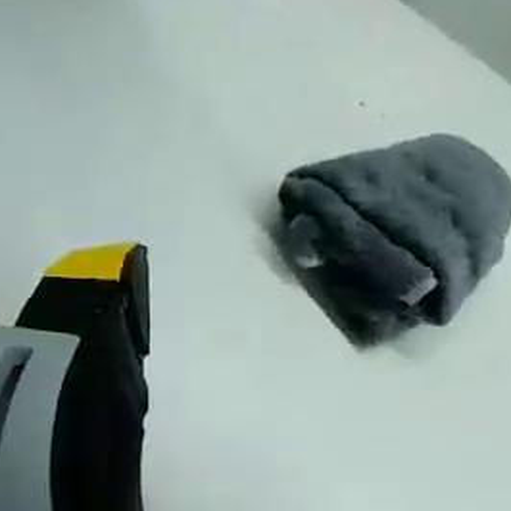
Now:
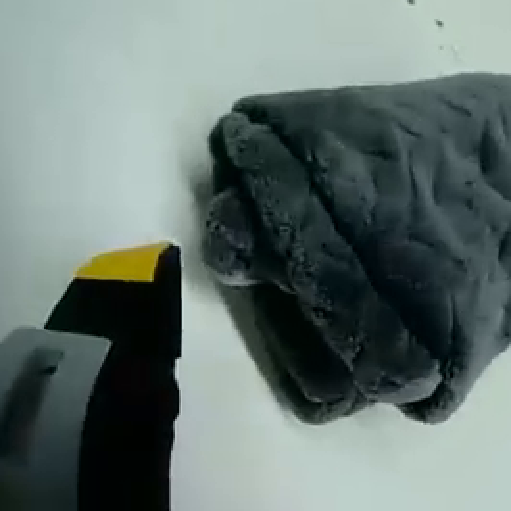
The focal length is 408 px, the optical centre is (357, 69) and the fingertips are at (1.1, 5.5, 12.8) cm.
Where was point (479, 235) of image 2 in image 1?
[436, 212]
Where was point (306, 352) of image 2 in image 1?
[358, 288]
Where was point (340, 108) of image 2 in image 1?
[347, 165]
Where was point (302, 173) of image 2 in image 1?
[339, 196]
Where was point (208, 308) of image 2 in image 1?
[291, 286]
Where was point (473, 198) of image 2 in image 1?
[426, 194]
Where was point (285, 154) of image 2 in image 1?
[326, 188]
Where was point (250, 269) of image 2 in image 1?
[320, 254]
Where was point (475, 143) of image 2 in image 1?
[421, 168]
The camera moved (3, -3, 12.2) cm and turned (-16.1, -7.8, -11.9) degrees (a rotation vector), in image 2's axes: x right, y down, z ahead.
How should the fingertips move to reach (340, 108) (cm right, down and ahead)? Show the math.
In image 1: (347, 165)
Lens distortion: small
Corrected for the turn = (347, 165) rotated by (16.1, 7.8, 11.9) degrees = (395, 51)
Parallax in y = 51 - 108 = -57 px
Pixels from centre = 51 - 69 = -18 px
Depth = (focal length * move down - pixels from centre * move ahead) / parallax = (408 * (-3) - (-18) * 12.2) / (-57) = (-1224 - (-219.6)) / (-57) = -1004.4 / (-57) = 17.6 cm
Right of the camera = (x - centre x) * depth / focal length = (340 - 357) * 17.6 / 408 = -0.7 cm
Down from the camera = (y - centre y) * depth / focal length = (108 - 69) * 17.6 / 408 = 1.7 cm
From the fingertips = (right, down, depth) - fingertips = (-0.7, 1.7, 17.6) - (1.1, 5.5, 12.8) = (-1.8, -3.8, 4.8) cm
Between the fingers? no
